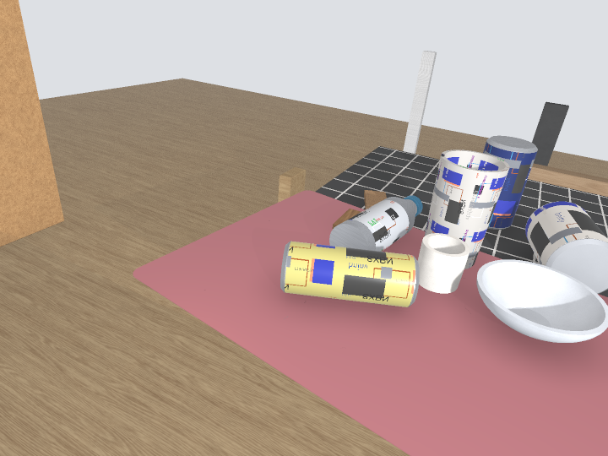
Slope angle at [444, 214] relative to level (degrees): 88
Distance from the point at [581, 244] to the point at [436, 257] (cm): 15
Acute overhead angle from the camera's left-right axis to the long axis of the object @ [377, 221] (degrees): 51
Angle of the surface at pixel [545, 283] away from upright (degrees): 39
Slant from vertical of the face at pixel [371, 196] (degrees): 90
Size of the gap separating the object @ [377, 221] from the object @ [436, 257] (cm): 4
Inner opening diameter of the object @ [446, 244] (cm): 4
